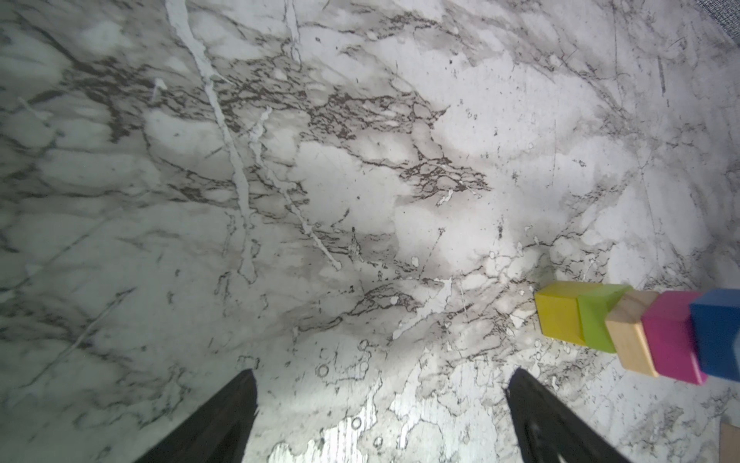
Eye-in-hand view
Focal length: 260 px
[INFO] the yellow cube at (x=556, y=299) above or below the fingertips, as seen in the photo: above
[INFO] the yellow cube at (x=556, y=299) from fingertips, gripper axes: right: 117mm; down: 23mm; forward: 73mm
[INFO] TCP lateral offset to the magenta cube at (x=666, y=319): right: 135mm
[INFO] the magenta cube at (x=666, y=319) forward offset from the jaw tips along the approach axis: 29mm
